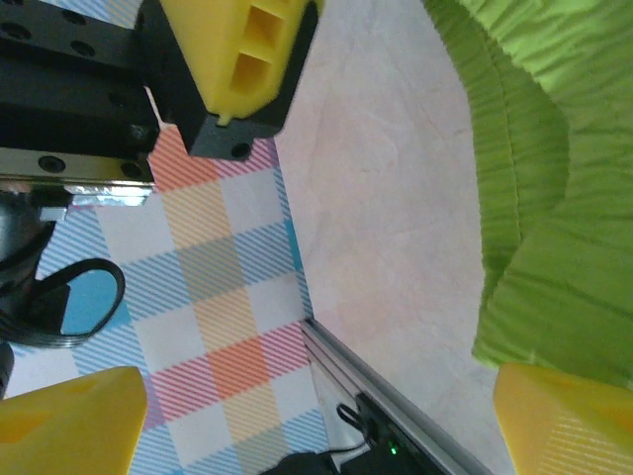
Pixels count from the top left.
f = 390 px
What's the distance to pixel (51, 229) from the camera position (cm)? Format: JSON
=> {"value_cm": 13.2}
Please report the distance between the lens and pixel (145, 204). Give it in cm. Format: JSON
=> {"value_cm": 55.5}
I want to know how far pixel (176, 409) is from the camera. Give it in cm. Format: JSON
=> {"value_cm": 60.7}
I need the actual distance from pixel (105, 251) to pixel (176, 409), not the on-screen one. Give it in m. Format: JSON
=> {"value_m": 0.269}
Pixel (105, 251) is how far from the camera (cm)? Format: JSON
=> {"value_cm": 54.4}
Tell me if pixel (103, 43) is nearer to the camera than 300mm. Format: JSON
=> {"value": true}
